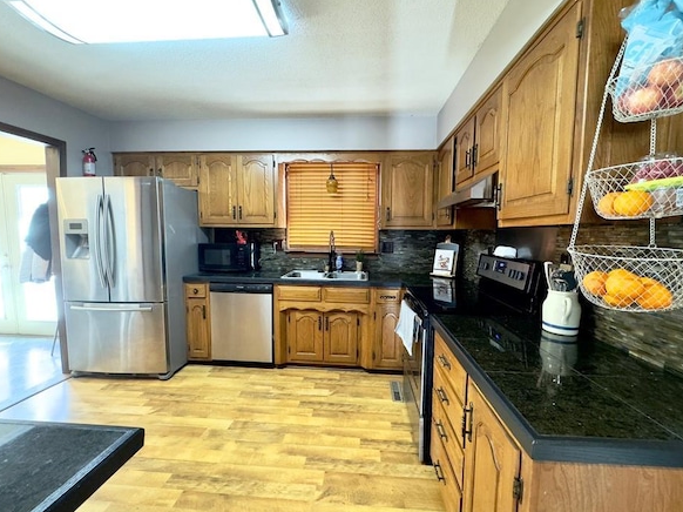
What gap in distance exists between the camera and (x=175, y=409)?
7.71 feet

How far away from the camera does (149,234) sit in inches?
106

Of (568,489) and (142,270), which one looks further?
(142,270)

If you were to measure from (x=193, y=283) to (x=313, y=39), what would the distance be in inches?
91.9

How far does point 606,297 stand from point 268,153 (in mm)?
2990

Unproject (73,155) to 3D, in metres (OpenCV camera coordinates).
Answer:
(-2.52, -0.94, 2.96)

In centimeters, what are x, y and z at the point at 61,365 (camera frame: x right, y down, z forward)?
(-269, 106, 301)

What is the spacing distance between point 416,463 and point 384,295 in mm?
1369

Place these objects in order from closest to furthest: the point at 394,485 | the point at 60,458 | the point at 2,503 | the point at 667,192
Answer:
the point at 2,503, the point at 60,458, the point at 667,192, the point at 394,485

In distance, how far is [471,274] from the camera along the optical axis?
9.20ft

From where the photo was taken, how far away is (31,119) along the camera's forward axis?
257cm

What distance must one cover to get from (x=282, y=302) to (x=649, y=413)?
2.59 metres

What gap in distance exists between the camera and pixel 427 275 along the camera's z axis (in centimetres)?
320

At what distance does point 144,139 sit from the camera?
10.9ft

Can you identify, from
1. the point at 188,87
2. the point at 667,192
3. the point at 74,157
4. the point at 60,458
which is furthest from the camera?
the point at 74,157

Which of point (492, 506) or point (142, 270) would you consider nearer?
point (492, 506)

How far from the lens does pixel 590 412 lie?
2.53 feet

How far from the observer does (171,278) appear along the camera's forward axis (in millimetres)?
2852

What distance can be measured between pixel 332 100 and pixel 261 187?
1096 millimetres

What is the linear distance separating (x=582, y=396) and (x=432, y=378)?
0.94 m

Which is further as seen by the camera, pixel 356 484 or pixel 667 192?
pixel 356 484

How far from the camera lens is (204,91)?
2587 millimetres

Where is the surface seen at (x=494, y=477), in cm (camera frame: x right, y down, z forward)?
(43, 63, 88)
